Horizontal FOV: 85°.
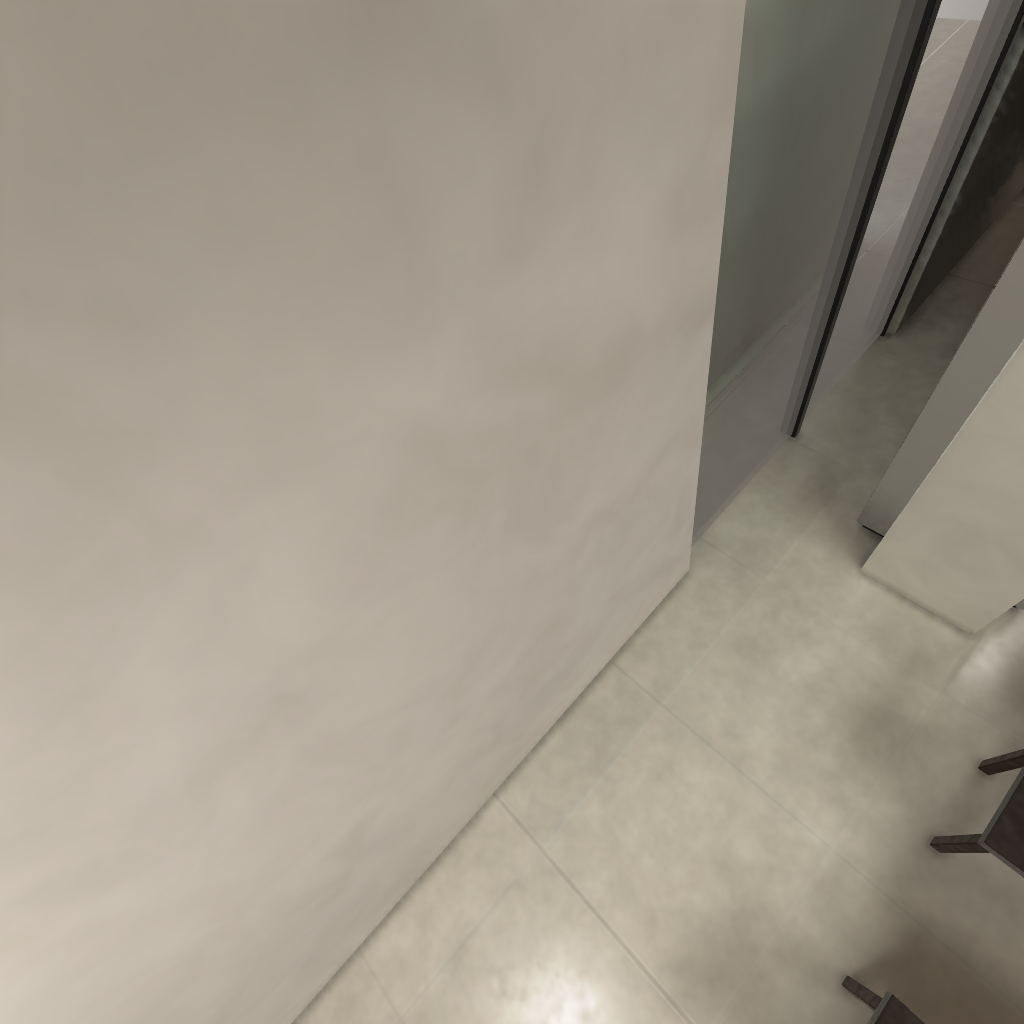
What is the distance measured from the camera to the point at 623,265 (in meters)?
1.088

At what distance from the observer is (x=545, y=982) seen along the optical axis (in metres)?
2.104

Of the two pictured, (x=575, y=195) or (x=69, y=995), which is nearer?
(x=575, y=195)

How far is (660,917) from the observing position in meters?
2.127

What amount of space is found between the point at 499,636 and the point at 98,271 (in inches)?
50.89

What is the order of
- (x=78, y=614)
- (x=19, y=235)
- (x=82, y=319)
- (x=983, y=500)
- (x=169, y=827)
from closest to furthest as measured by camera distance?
(x=19, y=235)
(x=82, y=319)
(x=78, y=614)
(x=169, y=827)
(x=983, y=500)

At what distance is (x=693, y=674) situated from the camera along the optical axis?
255.2 centimetres

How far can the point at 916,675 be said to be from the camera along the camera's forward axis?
7.710 feet

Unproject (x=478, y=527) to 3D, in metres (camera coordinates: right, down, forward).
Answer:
(-0.074, 0.034, 1.227)

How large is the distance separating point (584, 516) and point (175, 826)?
1.157m

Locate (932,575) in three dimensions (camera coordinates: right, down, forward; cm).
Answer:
(173.9, 26.3, 229.3)

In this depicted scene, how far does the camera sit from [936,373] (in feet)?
10.097

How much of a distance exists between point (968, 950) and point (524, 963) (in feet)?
5.096

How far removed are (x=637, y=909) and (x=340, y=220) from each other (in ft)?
8.231

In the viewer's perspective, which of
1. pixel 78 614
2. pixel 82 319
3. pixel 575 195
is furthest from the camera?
pixel 575 195

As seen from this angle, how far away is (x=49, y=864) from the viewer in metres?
0.877

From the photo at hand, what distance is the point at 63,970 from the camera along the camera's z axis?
1.042 metres

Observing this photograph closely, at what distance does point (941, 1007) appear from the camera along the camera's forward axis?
1.841 metres

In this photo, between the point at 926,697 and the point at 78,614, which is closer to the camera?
the point at 78,614

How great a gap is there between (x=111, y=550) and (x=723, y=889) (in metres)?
2.400

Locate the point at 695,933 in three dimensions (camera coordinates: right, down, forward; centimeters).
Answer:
(68.8, 158.1, 207.9)

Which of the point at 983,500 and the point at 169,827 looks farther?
the point at 983,500

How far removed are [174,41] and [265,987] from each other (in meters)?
2.420
